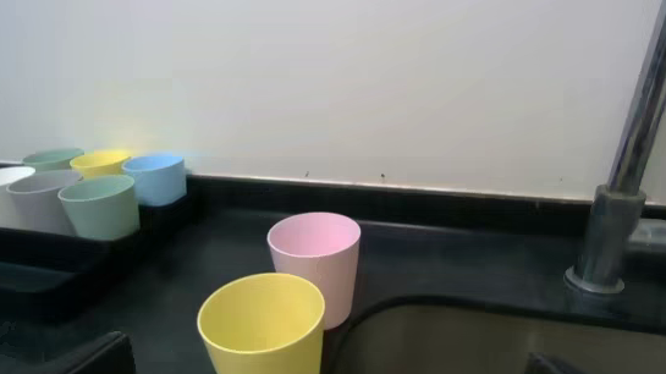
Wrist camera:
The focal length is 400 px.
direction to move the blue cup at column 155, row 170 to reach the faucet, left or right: right
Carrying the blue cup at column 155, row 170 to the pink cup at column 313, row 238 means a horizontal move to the right in the frame.
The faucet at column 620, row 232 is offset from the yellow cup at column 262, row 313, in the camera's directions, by 32 centimeters to the right, 6 centimeters up and 7 centimeters forward.
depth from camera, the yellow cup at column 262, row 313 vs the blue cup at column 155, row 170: closer
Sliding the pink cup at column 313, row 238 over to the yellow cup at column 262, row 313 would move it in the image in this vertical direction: down.
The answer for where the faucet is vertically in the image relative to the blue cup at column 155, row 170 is down.
